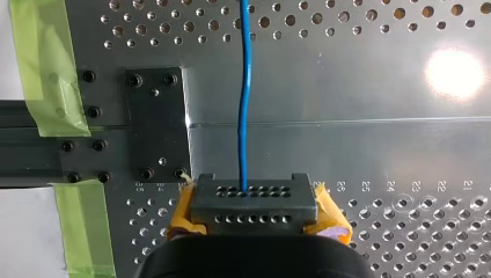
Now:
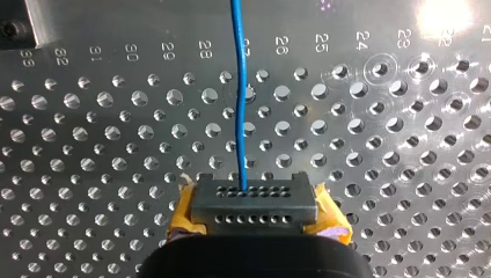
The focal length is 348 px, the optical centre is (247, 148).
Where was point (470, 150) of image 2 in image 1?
[462, 253]
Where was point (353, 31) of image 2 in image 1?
[385, 180]
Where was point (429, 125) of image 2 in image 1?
[434, 237]
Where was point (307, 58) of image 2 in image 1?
[356, 194]
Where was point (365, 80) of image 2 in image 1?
[393, 208]
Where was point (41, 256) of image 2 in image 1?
out of view
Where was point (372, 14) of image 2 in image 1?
[396, 172]
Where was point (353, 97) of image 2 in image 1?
[385, 218]
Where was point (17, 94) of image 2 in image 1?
[170, 207]
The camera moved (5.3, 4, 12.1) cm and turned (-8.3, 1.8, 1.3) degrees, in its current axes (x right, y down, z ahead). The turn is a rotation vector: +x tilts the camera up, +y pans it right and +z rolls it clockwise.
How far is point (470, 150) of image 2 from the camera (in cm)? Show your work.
In image 1: (462, 253)
Lens distortion: small
Without the rotation = (462, 253) rotated by (8.3, -1.8, -1.3) degrees = (443, 194)
Disparity in y = 194 - 150 = 44 px
Pixels from centre = 194 - 148 = 46 px
Depth = (focal length · move down - pixels from centre · move ahead) / disparity = (348 · 4 - 46 · 12.1) / 44 = (1392 - 556.6) / 44 = 835.4 / 44 = 19.0 cm
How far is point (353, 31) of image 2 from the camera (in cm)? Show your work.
In image 1: (385, 180)
Lens distortion: small
Without the rotation = (385, 180) rotated by (8.3, -1.8, -1.3) degrees = (372, 126)
Disparity in y = 126 - 31 = 95 px
Pixels from centre = 126 - 148 = -22 px
Depth = (focal length · move down - pixels from centre · move ahead) / disparity = (348 · 4 - (-22) · 12.1) / 95 = (1392 - (-266.2)) / 95 = 1658.2 / 95 = 17.5 cm
